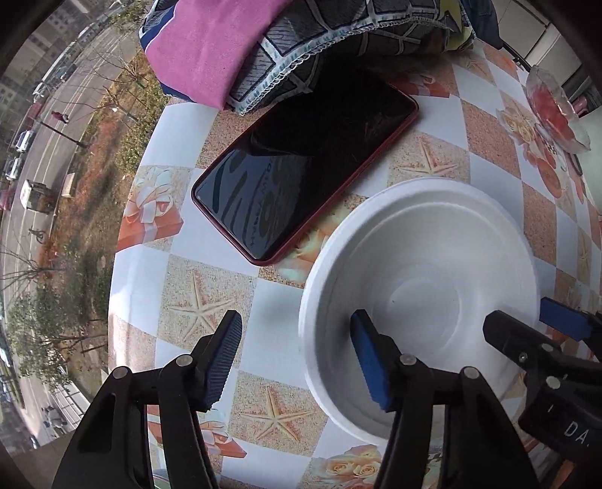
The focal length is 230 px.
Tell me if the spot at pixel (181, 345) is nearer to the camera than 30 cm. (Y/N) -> Y
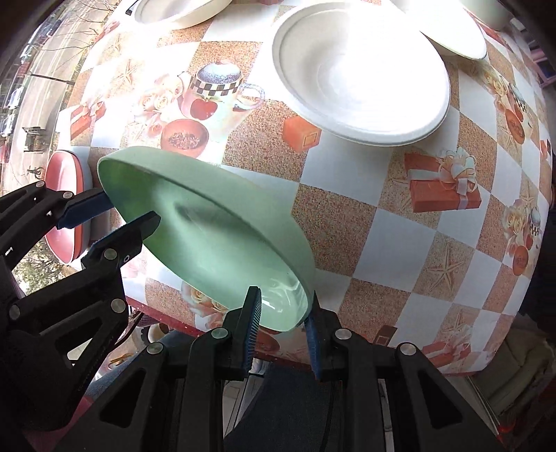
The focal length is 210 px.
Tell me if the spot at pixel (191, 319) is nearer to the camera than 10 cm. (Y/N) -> N
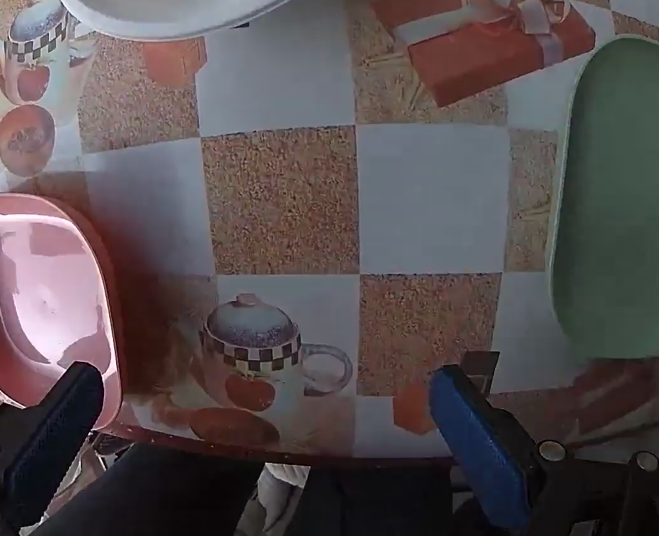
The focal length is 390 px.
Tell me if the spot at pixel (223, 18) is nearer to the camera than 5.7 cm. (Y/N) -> N
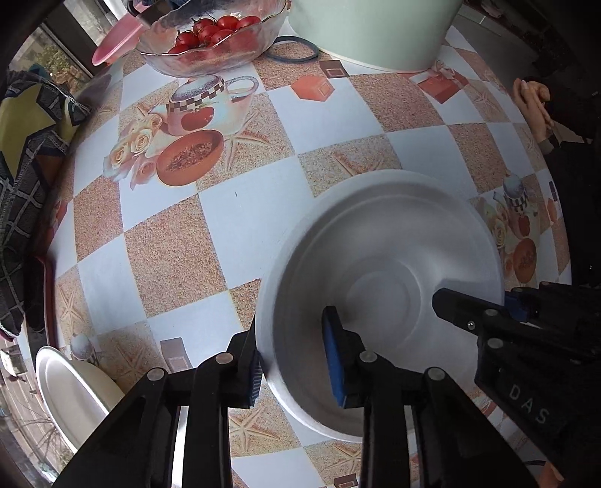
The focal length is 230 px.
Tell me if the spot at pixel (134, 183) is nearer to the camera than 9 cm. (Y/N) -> N
